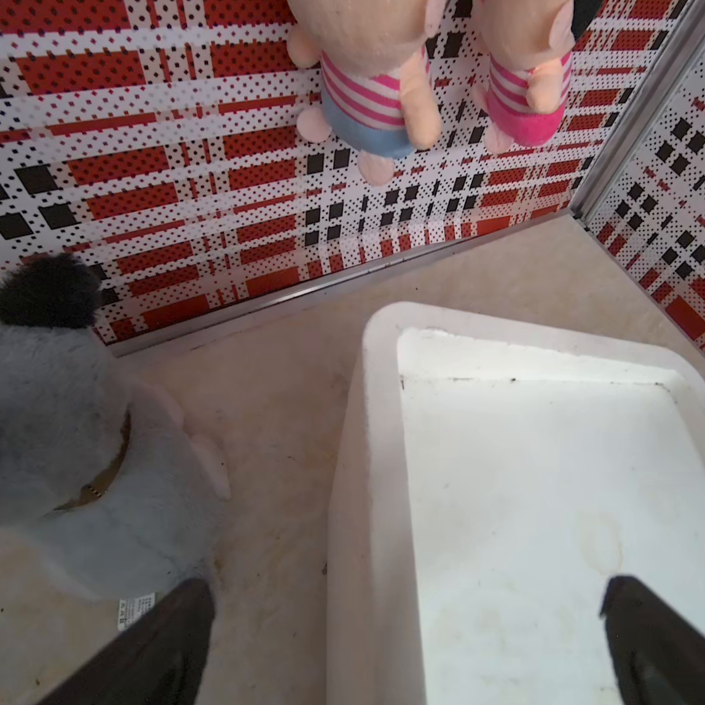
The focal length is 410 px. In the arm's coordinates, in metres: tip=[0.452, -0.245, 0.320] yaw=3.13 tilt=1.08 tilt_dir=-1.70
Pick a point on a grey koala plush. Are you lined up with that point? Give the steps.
Grey koala plush: pixel (1, 426)
Where the gripper would land if lowered straight down: (332, 647)
Error right in the image ~ -0.171 m
Error up in the image ~ 0.075 m
Image right, in the arm's axes = (cos(yaw), sin(yaw)) = (cos(3.13), sin(3.13)) = (-1.000, 0.012)
Image up, in the arm's axes = (-sin(yaw), cos(yaw)) = (-0.012, -1.000)
Move = error right * image right + error up * image up = -0.171 * (-1.000, 0.012) + 0.075 * (-0.012, -1.000) = (0.170, -0.077) m
Target = tip + move = (0.452, -0.245) + (0.170, -0.077) = (0.622, -0.322) m
Distance to move = sqrt(0.170**2 + (-0.077)**2) = 0.187 m
Lined up (within 0.02 m)? 0.187 >= 0.02, so no
